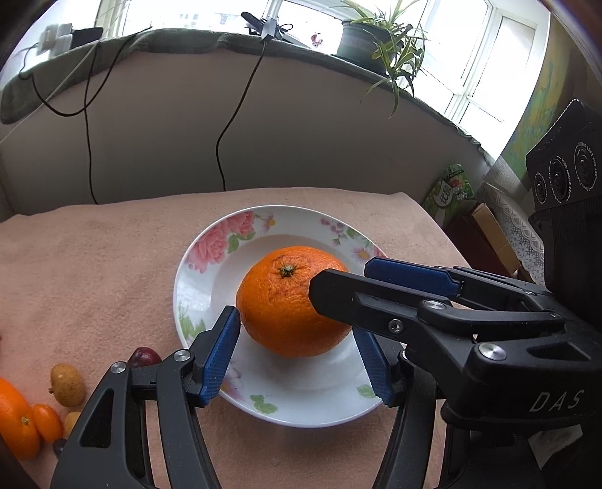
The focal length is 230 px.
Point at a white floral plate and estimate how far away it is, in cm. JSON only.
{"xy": [211, 245], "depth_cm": 16.5}
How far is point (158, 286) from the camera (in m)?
0.16
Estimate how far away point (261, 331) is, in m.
0.11
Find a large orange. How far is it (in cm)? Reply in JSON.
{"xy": [292, 301], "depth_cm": 11.0}
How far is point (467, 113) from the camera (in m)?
1.29
